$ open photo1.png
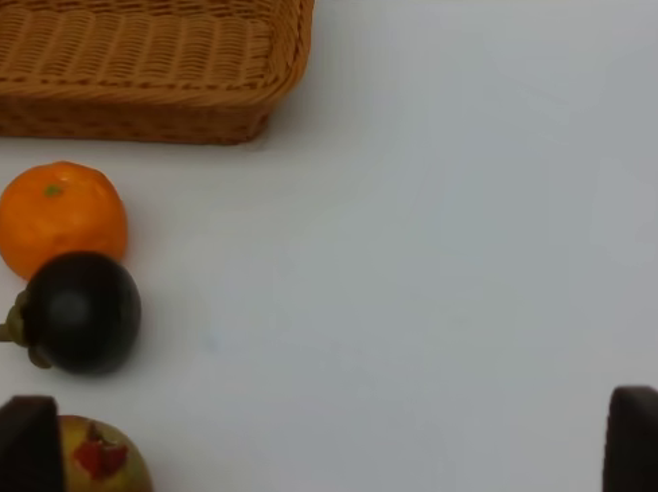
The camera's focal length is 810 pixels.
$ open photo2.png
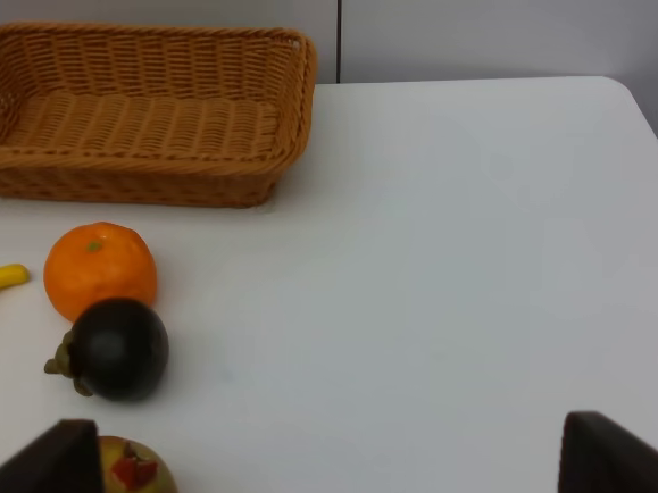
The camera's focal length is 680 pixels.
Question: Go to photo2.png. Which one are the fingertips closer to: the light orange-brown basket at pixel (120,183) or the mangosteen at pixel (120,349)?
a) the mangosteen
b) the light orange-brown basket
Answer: a)

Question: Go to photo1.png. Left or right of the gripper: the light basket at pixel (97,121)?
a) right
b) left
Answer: b)

